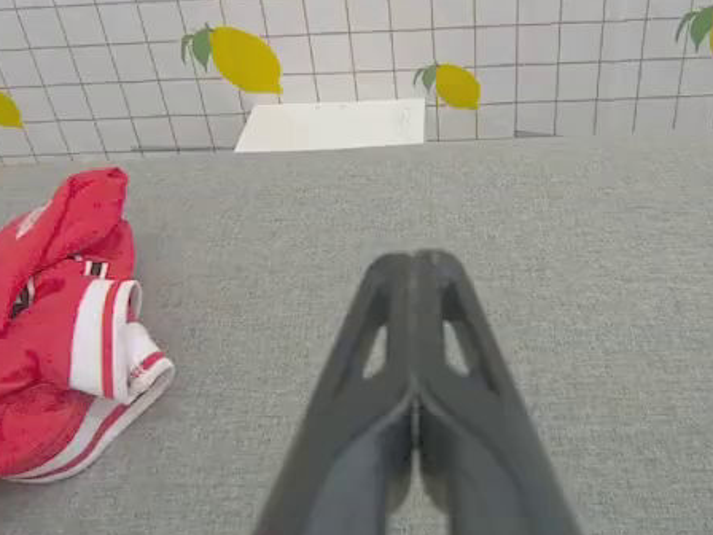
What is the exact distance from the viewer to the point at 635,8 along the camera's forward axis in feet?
2.85

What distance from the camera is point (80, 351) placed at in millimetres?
270

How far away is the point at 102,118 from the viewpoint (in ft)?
3.38

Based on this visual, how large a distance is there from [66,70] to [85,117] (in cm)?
6.8

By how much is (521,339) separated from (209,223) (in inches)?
6.98

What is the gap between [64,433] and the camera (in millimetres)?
269

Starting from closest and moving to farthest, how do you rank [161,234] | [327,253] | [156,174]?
[327,253]
[161,234]
[156,174]

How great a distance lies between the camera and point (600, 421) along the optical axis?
0.27m

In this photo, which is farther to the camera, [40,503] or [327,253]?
[327,253]

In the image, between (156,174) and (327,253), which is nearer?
(327,253)

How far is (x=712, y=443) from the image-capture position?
0.26 meters

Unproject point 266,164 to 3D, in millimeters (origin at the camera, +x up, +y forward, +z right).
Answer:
(61, 448, -51)

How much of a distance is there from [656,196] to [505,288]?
10.6 cm

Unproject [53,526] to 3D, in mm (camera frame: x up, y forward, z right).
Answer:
(-86, 267, -101)

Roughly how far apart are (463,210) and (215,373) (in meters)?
0.15

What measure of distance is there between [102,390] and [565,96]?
0.80 meters

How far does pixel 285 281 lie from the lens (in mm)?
351

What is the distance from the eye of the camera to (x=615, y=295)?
31.7 centimetres

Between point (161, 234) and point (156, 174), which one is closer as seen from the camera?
point (161, 234)

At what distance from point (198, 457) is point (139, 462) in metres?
0.02

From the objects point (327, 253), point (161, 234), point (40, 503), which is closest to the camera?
point (40, 503)

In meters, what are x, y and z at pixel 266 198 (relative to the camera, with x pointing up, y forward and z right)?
(0.038, 0.415, -0.048)

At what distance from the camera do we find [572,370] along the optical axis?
0.29 m
